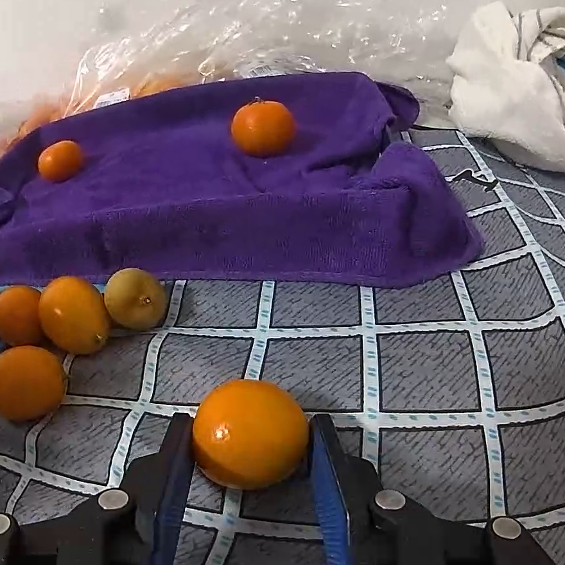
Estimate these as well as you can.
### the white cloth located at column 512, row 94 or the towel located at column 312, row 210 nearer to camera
the towel

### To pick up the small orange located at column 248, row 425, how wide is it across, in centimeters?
3.2 cm

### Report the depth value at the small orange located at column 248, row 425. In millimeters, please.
102 mm

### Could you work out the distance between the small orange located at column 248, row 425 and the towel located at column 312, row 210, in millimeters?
92 mm

